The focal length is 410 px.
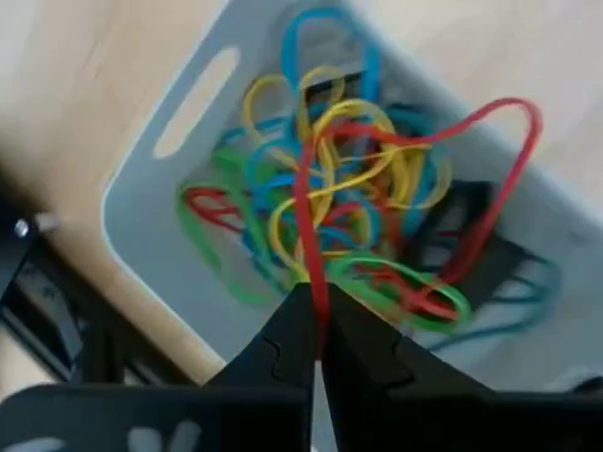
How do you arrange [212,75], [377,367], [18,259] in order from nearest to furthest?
[377,367], [212,75], [18,259]

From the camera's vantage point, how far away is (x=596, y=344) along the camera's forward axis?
0.21 meters

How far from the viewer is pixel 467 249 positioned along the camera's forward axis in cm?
18.9

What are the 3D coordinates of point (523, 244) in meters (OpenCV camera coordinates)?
(0.108, 0.009, 0.208)

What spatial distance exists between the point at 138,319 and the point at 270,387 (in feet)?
0.81

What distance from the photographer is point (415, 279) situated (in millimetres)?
190

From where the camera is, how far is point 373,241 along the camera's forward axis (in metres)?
0.19

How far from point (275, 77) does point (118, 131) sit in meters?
0.12

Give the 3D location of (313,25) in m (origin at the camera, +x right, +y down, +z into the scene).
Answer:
(0.006, -0.104, 0.213)

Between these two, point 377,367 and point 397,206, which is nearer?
point 377,367

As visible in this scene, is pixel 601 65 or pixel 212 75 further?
pixel 601 65

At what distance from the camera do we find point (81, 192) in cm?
26.5

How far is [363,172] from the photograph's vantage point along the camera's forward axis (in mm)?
184

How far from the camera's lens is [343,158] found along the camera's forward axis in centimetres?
18.9

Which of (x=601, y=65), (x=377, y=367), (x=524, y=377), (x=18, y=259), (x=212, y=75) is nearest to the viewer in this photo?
(x=377, y=367)

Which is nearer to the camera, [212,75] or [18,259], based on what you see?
[212,75]

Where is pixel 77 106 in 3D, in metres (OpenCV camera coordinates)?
(-0.147, -0.079, 0.253)

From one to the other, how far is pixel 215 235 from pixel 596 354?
206 millimetres

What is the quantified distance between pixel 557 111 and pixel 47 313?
324mm

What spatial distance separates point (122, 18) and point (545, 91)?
0.23m

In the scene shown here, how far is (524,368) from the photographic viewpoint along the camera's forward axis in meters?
0.22

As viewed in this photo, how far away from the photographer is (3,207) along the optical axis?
255 millimetres

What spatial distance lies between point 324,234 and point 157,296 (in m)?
0.08
